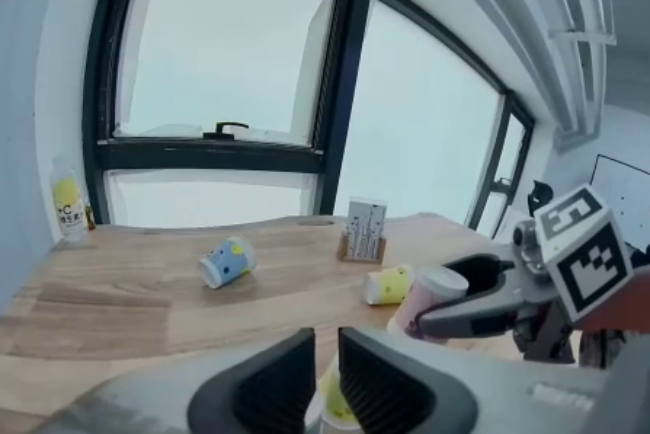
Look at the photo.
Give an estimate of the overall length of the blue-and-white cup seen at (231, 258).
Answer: 9.7 centimetres
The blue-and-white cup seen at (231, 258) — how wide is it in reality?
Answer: 6.3 centimetres
